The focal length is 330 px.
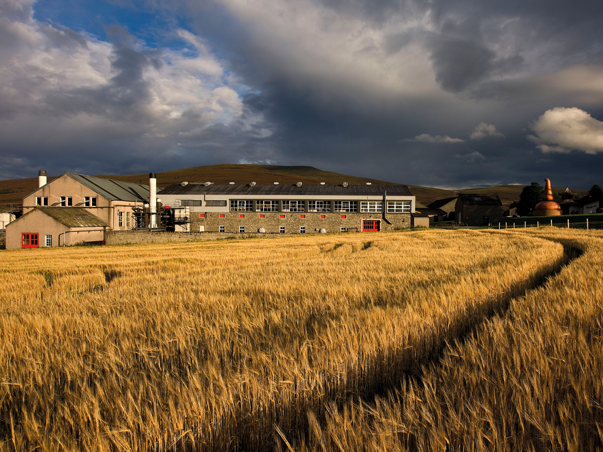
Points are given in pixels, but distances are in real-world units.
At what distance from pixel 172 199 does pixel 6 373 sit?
186ft

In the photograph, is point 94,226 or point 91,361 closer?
point 91,361

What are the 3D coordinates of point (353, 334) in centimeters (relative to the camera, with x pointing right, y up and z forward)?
(63, -131, 392)

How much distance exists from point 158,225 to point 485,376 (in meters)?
59.8

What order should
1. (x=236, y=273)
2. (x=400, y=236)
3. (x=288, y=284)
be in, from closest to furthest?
(x=288, y=284) → (x=236, y=273) → (x=400, y=236)

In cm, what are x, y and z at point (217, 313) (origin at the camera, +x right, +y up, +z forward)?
(-137, -145, 554)

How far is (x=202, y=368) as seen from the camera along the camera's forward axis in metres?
3.31

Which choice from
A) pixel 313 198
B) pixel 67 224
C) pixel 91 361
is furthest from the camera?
pixel 313 198

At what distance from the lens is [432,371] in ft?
9.88

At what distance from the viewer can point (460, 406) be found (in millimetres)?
2292

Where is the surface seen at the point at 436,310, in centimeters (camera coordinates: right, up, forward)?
(212, -132, 503)

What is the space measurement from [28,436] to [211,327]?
2416mm

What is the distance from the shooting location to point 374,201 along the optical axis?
52.5 meters

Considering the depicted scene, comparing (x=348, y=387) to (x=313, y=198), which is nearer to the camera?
(x=348, y=387)

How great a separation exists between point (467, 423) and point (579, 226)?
169 ft

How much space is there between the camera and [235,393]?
2.79 metres

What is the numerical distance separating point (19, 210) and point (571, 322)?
249ft

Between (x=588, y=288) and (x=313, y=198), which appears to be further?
(x=313, y=198)

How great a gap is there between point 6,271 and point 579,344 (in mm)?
21466

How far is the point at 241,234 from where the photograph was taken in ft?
155

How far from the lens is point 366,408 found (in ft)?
8.71

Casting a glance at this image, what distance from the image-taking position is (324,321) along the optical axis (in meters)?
4.73

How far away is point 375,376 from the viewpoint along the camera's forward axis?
11.3 feet
